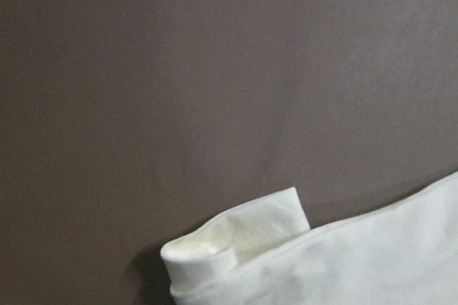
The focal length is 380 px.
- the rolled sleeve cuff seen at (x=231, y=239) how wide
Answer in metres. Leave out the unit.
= 0.022
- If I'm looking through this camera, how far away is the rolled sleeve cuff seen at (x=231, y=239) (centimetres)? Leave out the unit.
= 15.9
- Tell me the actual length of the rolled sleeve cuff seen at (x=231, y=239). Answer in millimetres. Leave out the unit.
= 62
